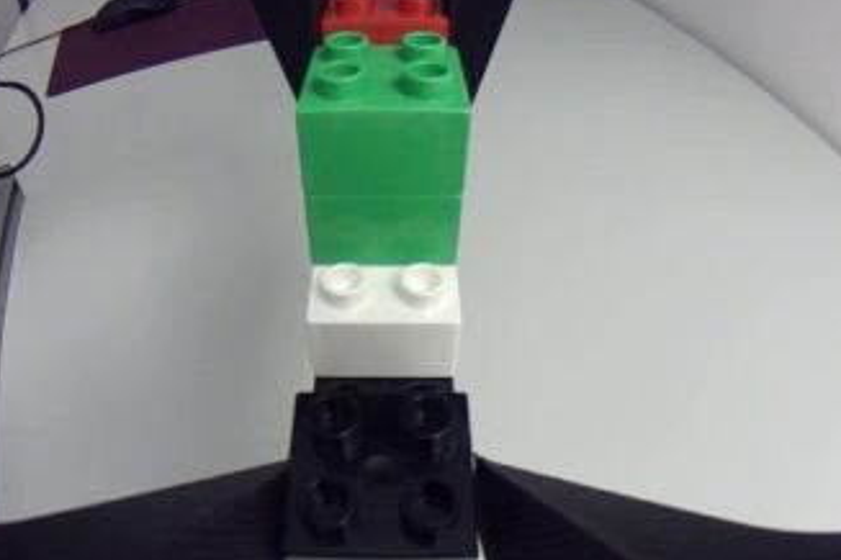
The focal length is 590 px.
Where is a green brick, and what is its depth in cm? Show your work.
Location: (381, 114)
Edges: (297, 115), (469, 115)
Apparent size = 469 - 297 = 172 px
Real size ≈ 3.0 cm
Depth = focal length × real size / apparent size = 590 × 3.0 / 172 = 10.3 cm
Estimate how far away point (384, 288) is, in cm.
11.9
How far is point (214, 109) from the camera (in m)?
0.518
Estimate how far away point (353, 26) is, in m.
0.130
